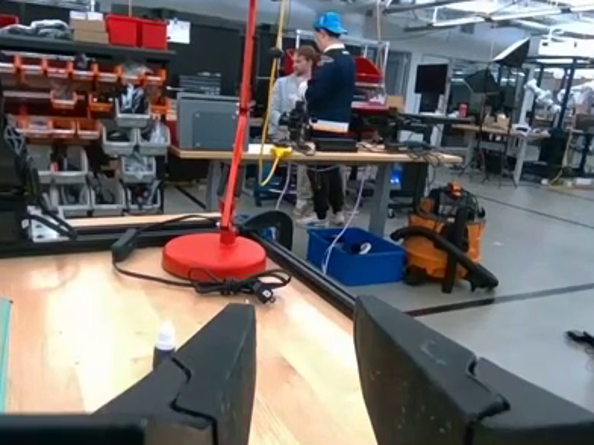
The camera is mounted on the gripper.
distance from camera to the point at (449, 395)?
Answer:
6.6 centimeters
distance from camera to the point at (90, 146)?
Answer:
217.8 centimeters
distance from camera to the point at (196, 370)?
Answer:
6.8 centimeters
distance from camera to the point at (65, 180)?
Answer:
209.5 centimeters
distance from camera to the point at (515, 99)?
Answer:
539.2 centimeters
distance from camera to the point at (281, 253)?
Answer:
70.9 centimeters
